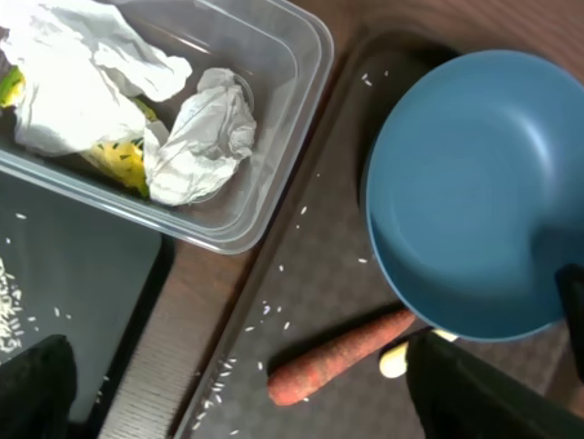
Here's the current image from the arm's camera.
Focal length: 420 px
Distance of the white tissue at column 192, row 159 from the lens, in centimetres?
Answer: 26.0 centimetres
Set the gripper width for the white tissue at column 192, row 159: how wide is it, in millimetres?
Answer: 49 millimetres
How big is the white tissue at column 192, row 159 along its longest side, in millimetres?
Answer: 87 millimetres
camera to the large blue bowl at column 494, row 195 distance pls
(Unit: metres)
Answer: 0.339 metres
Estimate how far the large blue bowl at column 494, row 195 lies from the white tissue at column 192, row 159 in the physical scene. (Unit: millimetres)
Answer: 251 millimetres
